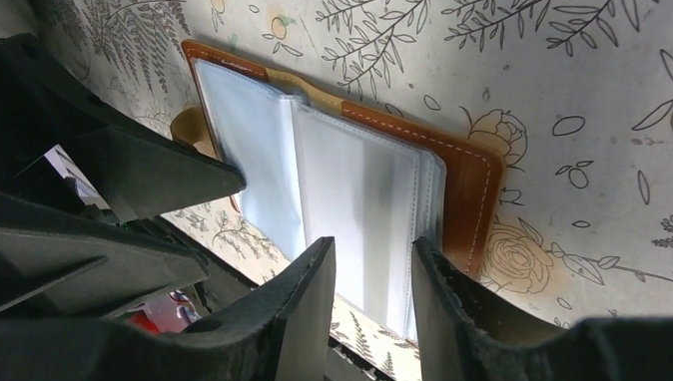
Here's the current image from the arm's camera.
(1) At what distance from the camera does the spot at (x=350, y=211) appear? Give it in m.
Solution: 0.16 metres
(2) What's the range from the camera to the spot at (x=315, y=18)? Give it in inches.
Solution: 6 inches
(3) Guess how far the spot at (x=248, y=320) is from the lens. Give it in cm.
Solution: 8 centimetres
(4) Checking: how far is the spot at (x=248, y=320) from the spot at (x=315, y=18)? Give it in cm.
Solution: 10 centimetres
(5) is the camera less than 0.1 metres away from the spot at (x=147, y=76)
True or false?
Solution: false
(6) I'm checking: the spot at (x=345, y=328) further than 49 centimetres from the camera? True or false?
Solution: false
